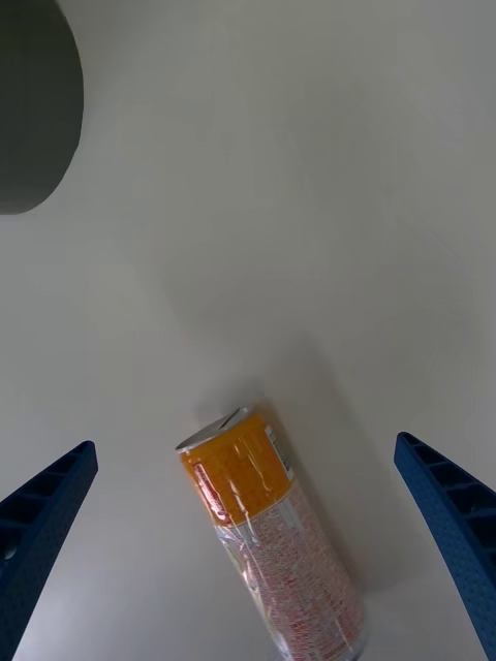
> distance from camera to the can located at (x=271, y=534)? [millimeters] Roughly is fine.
198
